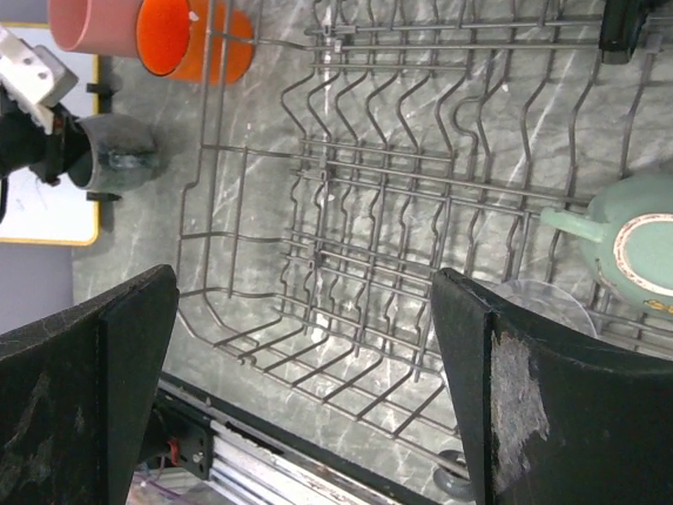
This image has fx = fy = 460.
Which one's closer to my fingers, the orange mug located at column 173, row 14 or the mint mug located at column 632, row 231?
the mint mug
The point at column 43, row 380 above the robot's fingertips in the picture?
no
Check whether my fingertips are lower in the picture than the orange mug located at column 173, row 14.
yes
